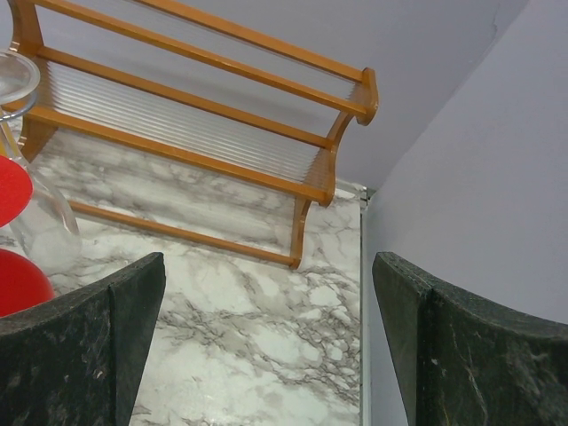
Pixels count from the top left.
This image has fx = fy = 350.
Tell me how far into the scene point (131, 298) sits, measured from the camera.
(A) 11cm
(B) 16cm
A
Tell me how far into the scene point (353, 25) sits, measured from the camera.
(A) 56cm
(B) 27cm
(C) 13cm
A
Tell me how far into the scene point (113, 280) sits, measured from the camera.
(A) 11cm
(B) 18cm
A
